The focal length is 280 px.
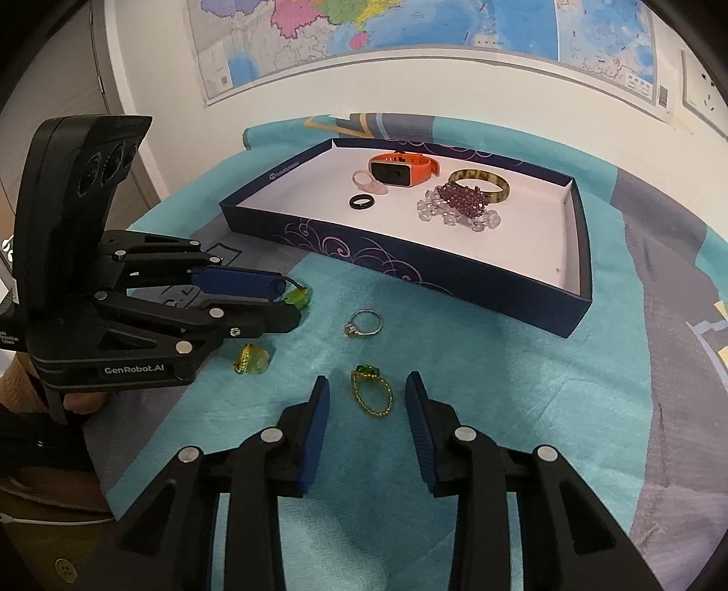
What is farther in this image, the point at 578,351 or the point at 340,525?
the point at 578,351

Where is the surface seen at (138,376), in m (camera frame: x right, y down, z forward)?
(-0.083, 0.023, 0.075)

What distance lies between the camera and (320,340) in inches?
5.95

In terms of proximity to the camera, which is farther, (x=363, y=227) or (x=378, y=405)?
(x=363, y=227)

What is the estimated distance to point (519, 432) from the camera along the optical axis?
4.05 inches

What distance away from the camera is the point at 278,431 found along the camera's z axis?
0.253 ft

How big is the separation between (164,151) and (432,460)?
135.2cm

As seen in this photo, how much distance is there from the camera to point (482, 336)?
138mm

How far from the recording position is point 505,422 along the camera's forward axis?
10.7cm

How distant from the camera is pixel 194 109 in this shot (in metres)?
0.531

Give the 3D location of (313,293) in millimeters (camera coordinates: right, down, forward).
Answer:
(-33, -13, 175)

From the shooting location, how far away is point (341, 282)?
17.8 centimetres

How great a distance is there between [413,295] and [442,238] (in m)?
0.059

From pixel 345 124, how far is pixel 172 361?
1.436 feet

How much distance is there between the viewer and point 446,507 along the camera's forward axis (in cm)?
8.9

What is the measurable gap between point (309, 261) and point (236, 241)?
0.090 metres

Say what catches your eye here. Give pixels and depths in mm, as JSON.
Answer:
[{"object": "bench cloth", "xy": [455, 363], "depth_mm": 131}]

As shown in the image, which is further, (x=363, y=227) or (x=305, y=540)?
(x=363, y=227)
